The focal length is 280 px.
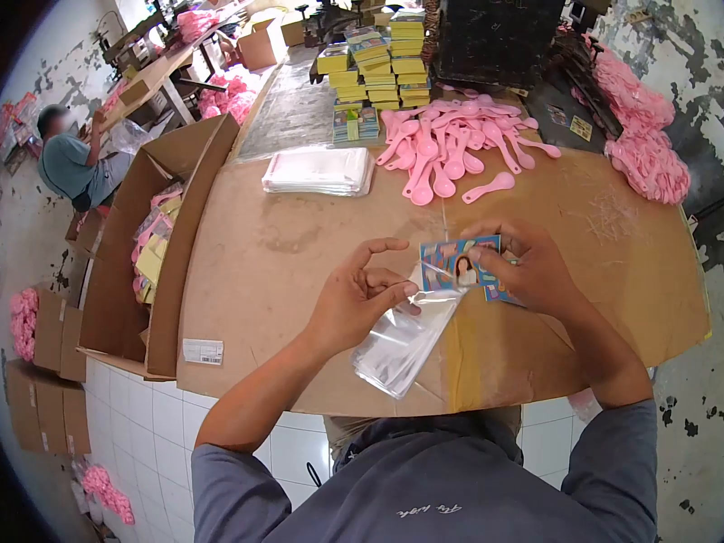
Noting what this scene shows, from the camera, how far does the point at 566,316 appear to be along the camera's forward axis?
0.762 feet

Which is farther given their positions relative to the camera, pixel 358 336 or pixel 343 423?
pixel 343 423

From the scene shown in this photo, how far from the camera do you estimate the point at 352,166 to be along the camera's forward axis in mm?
440

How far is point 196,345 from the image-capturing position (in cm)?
39.6

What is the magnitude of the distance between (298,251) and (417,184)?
0.22 m

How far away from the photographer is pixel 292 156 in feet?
1.53

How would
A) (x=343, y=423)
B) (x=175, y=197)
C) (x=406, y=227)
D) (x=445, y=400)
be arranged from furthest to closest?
1. (x=175, y=197)
2. (x=343, y=423)
3. (x=406, y=227)
4. (x=445, y=400)

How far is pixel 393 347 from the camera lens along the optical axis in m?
0.36

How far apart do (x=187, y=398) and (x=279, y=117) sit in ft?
4.88

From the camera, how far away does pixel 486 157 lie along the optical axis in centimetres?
45.1

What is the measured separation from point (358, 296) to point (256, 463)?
0.942ft

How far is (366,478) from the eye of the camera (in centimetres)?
29.3

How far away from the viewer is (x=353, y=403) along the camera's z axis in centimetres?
34.6

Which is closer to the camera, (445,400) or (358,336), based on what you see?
(358,336)

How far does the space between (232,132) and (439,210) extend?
20.55 inches

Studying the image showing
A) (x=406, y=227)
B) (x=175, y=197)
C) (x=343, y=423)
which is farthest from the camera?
(x=175, y=197)

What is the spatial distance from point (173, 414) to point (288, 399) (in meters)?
1.47

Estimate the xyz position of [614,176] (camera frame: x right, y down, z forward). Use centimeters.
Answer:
(56.5, -21.8, 40.6)

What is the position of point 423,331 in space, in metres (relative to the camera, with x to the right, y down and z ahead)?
(0.081, 0.080, 0.360)

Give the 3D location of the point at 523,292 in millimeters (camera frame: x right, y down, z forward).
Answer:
(160, 21, 243)

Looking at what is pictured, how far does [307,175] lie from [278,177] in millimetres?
55

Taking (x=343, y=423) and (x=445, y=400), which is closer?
(x=445, y=400)

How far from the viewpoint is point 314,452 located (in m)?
0.91
